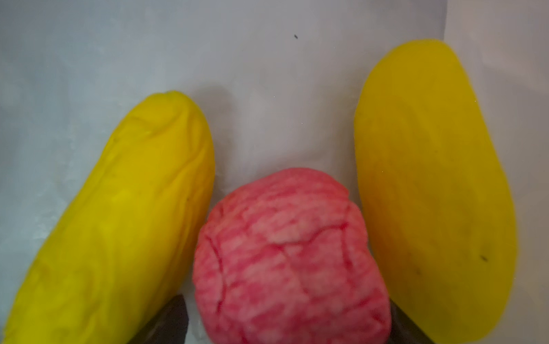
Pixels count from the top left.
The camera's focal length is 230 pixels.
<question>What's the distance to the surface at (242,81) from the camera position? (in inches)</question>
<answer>About 5.0 in.</answer>
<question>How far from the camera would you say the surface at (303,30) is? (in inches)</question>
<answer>About 5.3 in.</answer>
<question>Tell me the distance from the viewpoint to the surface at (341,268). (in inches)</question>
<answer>About 2.6 in.</answer>
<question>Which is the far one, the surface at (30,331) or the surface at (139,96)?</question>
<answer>The surface at (139,96).</answer>
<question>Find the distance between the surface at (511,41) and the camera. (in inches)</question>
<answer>About 5.9 in.</answer>
